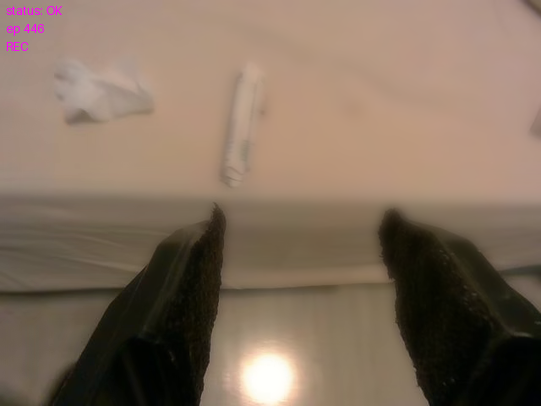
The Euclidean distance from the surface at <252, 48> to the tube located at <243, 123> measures 0.112 metres.
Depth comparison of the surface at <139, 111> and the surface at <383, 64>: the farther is the surface at <383, 64>.
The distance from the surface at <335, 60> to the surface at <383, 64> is 0.068 metres.
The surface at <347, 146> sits 0.377 metres from the camera.
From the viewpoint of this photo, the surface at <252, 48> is 0.410 metres away.
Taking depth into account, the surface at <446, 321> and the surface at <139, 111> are 0.338 metres apart.
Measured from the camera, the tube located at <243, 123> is 0.358 metres away.
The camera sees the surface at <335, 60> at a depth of 0.430 metres.
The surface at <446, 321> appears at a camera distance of 0.070 metres.
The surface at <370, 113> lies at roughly 0.405 metres from the camera.
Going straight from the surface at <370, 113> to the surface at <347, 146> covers 0.062 metres.
